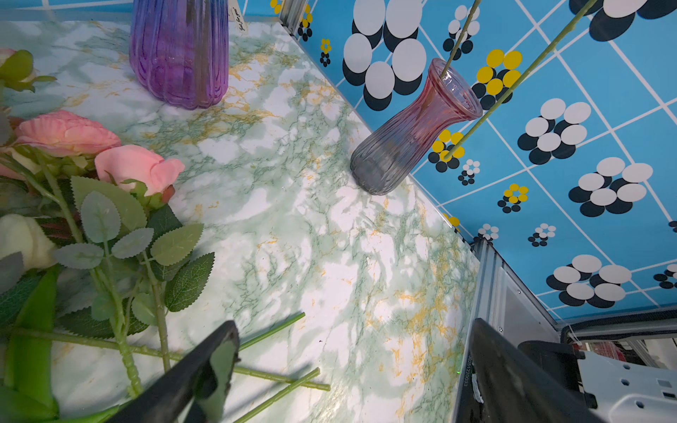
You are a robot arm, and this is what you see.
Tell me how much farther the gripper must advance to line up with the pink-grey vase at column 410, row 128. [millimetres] ~307 millimetres
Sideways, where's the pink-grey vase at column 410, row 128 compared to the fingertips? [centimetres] 9.2 centimetres right
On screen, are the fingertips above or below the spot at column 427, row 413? above
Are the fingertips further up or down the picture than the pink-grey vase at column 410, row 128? down
